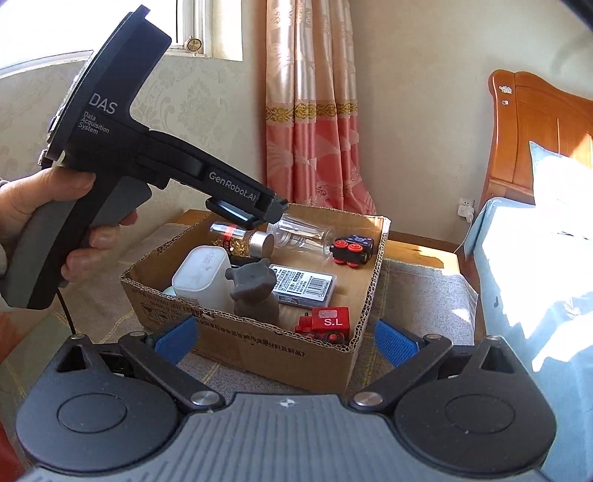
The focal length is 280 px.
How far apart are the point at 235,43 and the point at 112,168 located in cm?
77.0

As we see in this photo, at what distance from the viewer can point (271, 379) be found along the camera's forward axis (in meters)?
0.25

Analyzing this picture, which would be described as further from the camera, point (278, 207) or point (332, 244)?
point (332, 244)

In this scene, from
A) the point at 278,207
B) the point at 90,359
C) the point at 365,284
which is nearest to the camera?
the point at 90,359

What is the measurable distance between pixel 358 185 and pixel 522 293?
2.842 feet

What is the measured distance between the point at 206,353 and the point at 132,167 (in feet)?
0.66

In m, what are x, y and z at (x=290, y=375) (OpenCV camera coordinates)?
(0.002, 0.106, 0.226)

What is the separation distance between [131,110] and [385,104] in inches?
45.87

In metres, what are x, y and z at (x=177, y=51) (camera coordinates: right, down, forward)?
(-0.286, -0.526, 0.529)

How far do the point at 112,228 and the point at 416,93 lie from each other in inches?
54.68

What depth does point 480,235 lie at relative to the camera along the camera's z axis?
40.49 inches

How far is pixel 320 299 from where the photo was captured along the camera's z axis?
11.81 inches

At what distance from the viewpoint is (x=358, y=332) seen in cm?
20.2

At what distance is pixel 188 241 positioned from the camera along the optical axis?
0.37 meters

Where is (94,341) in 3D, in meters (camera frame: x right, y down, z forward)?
(-0.250, 0.112, 0.281)

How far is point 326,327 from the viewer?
0.25 metres

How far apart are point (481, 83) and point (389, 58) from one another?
18.68 inches

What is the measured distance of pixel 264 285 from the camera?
0.24 meters

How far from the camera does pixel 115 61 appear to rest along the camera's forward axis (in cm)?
9.4

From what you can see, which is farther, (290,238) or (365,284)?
(290,238)

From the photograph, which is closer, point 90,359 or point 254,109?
point 90,359

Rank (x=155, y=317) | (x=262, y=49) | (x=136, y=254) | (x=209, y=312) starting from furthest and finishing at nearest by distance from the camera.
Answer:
(x=262, y=49), (x=136, y=254), (x=155, y=317), (x=209, y=312)

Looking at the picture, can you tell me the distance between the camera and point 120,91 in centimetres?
10.6
